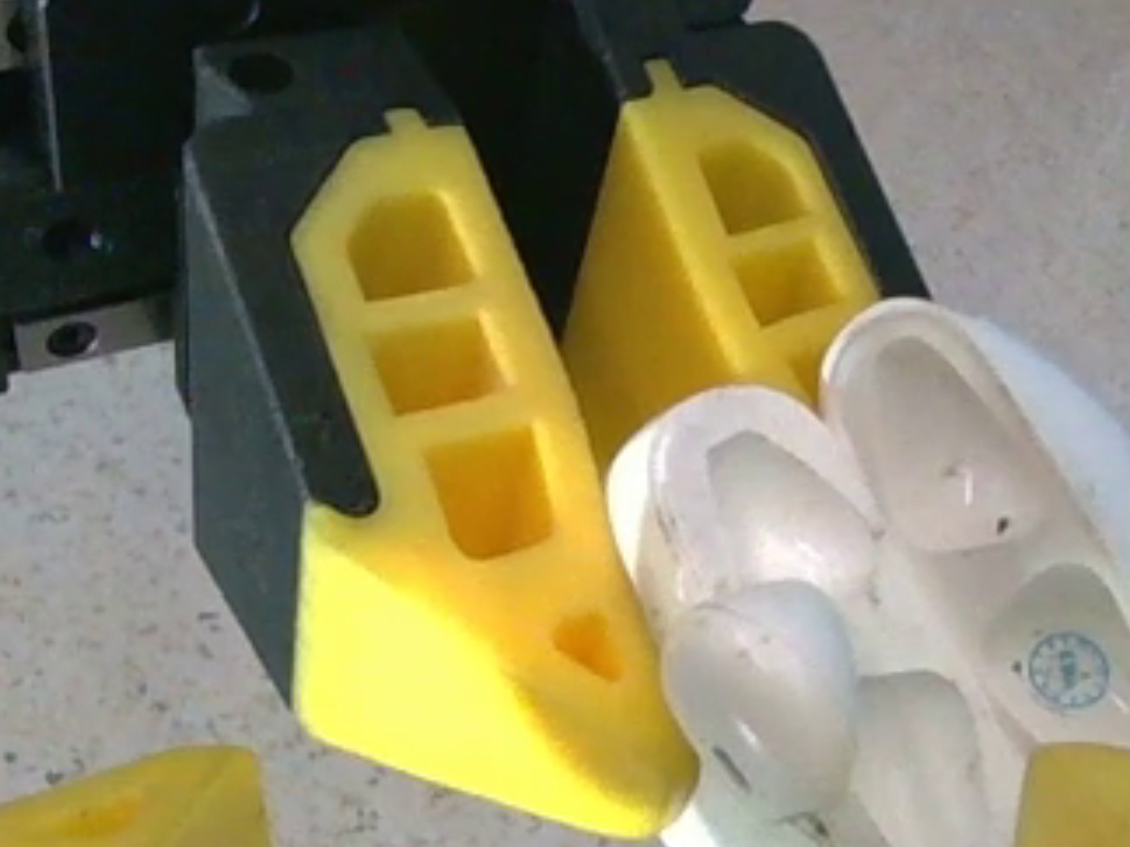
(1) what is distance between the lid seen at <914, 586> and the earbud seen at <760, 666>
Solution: About 2.3 centimeters
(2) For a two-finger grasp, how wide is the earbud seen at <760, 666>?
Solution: About 1.4 centimeters
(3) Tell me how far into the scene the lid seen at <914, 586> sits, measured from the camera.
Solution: About 11.4 centimeters
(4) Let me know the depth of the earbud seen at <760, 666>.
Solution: About 9.6 centimeters
